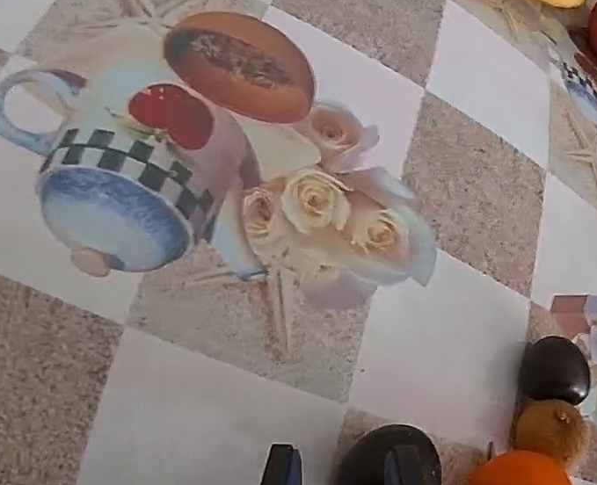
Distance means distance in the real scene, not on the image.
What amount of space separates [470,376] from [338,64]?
0.390ft

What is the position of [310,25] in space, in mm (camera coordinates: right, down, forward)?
(3, -81, 189)

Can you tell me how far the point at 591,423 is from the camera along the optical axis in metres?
0.190

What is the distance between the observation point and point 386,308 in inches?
6.53

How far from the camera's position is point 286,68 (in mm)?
178

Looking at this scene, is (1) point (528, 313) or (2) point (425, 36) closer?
(1) point (528, 313)

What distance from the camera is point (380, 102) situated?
190mm

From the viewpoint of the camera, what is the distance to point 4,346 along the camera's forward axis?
11.9cm

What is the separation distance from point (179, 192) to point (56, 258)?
0.128 ft

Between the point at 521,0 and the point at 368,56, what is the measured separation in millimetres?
143

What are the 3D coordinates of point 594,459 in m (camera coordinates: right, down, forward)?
(0.122, 0.087, 0.185)

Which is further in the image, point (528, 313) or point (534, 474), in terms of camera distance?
point (528, 313)

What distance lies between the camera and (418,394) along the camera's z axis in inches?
6.34

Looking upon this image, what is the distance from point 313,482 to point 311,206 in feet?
0.267

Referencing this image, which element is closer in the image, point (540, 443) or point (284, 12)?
point (540, 443)

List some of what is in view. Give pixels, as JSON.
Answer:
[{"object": "small dark fruit", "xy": [373, 478]}]

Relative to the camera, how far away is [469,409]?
16.7 cm

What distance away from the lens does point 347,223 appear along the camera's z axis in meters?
0.169
